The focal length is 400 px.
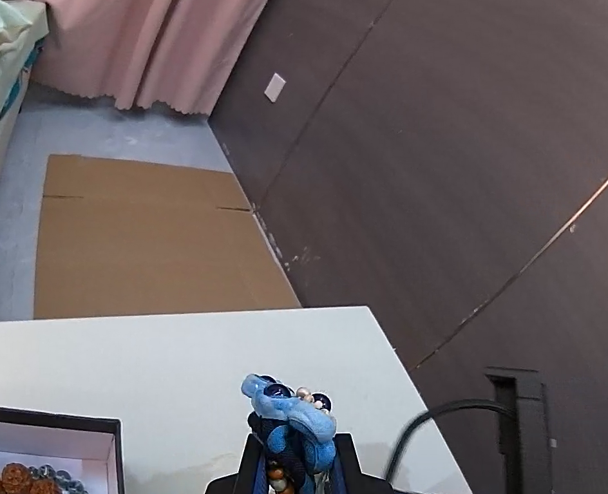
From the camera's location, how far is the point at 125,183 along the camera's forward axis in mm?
1163

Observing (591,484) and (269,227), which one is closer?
(591,484)

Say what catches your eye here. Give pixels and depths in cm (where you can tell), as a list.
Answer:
- white desk (163, 373): 26.4 cm
- blue braided bracelet (290, 442)
- open black jewelry box (21, 422): 14.4 cm

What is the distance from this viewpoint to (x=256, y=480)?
0.086 metres

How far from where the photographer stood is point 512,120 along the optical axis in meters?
0.673

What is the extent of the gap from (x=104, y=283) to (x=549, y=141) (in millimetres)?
975

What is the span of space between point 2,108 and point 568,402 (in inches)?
49.65

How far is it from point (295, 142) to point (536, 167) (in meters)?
0.747

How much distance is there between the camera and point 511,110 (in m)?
0.676

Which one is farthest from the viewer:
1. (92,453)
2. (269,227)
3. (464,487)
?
(269,227)

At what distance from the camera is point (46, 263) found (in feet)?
2.628

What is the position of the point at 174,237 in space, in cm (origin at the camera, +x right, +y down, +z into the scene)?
(-36.1, -3.7, 107.9)

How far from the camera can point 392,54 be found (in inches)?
36.59

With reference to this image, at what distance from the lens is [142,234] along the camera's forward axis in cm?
102.4

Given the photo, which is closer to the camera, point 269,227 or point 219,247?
point 219,247

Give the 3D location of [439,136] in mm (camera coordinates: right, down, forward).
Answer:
(288, -250, 808)

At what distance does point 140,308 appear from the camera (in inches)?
33.17

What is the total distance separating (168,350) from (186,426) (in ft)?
0.207
